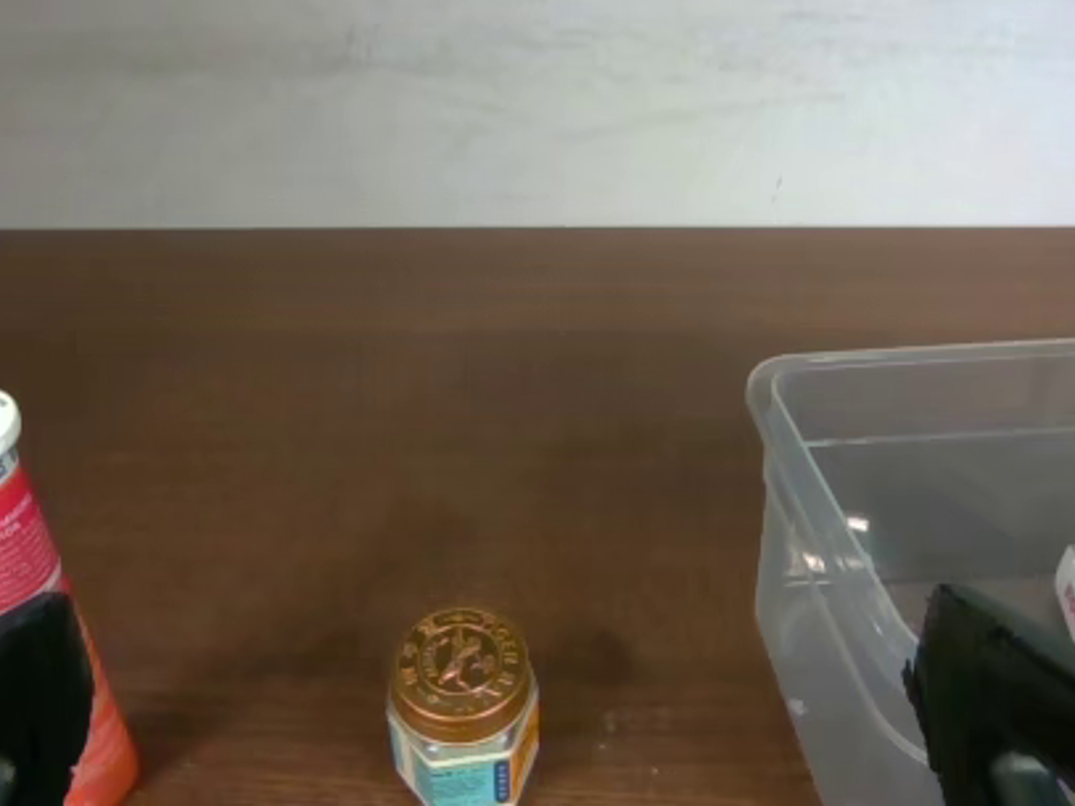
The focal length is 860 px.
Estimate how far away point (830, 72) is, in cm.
57.8
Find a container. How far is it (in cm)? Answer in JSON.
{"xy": [962, 458], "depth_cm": 31.3}
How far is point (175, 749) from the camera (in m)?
0.28
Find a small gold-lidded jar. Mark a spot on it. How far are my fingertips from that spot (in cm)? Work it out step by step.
Where the fingertips would meet: pixel (502, 635), depth ≈ 9.5 cm
Small gold-lidded jar: pixel (463, 683), depth ≈ 23.7 cm
Ahead = object depth - fingertip depth = 23.7 - 9.5 = 14.2 cm
Right of the fingertips ≈ -1.2 cm
Down from the fingertips ≈ 6.4 cm
Distance = sqrt(ahead^2 + right^2 + down^2) = sqrt(14.2^2 + (-1.2)^2 + 6.4^2) = 15.6 cm
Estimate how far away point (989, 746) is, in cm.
8.2
